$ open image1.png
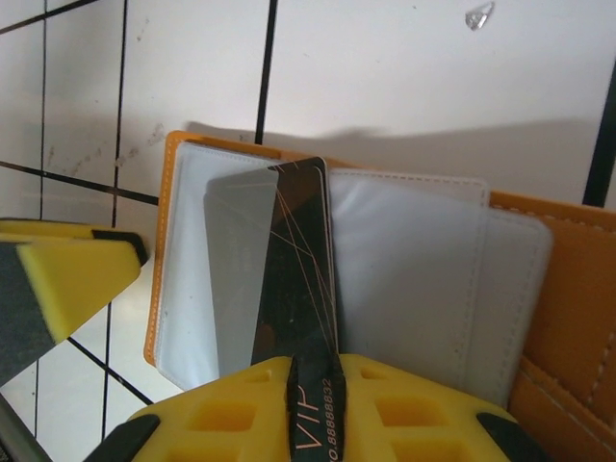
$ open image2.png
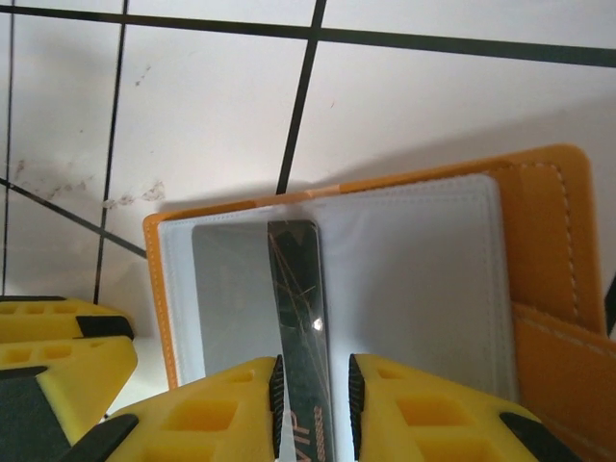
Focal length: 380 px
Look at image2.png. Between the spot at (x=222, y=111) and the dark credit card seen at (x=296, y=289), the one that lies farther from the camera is the spot at (x=222, y=111).
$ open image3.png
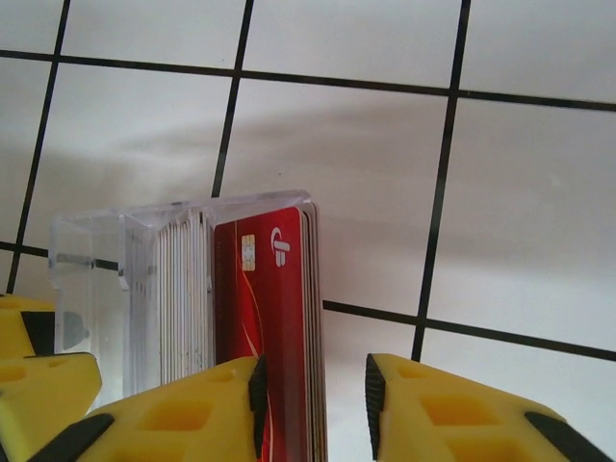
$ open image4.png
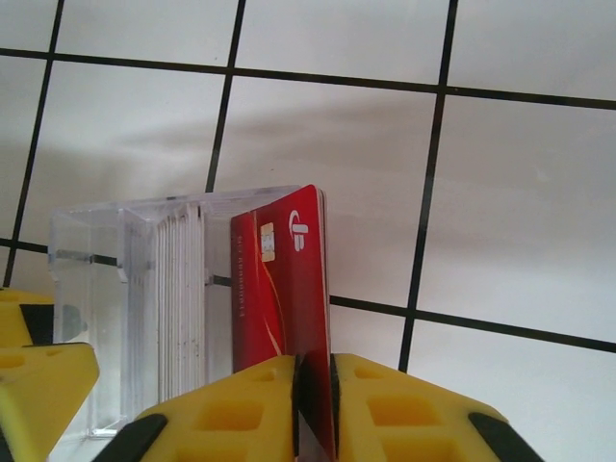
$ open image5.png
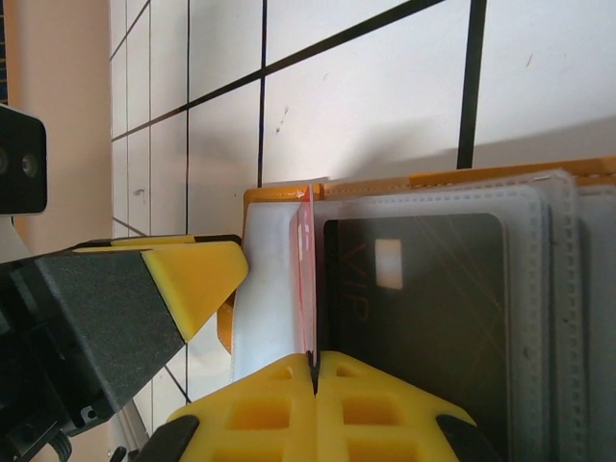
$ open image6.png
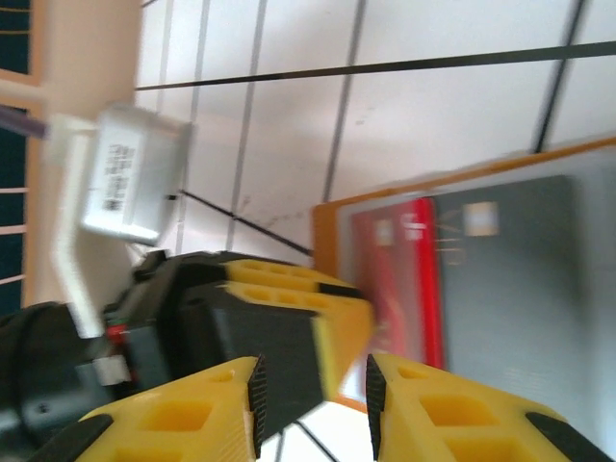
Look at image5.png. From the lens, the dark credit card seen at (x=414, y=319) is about 91 mm away.
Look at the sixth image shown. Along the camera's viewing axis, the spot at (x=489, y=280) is 127 mm out.
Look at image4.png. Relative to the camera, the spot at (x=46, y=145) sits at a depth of 195 mm.
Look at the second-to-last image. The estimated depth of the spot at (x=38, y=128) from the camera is 164 mm.
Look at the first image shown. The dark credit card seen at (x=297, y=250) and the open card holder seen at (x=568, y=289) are 59 mm apart.
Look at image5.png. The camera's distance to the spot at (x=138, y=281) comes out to 129 mm.
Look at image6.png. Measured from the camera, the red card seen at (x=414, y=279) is 150 mm away.
